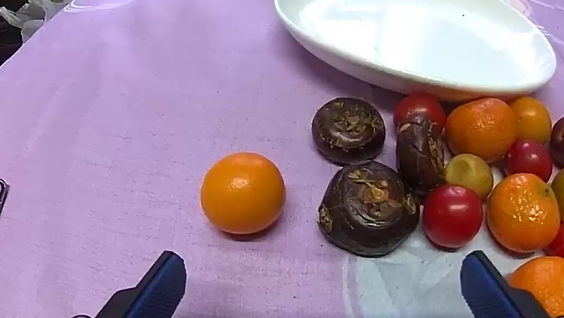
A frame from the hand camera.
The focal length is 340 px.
In the wrist camera image, does the small orange fruit @ (243, 187) need to be moved right or left to be at the white plate @ (406, 30)?
Answer:
right
Imagine the robot picked up the white plate @ (406, 30) and placed it at the small orange fruit @ (243, 187). Would it have moved the object closer to the camera or farther from the camera?
Answer:
closer
Is the small orange fruit @ (243, 187) too wide for the fingers, given they open to 0.023 m?
Answer:
yep
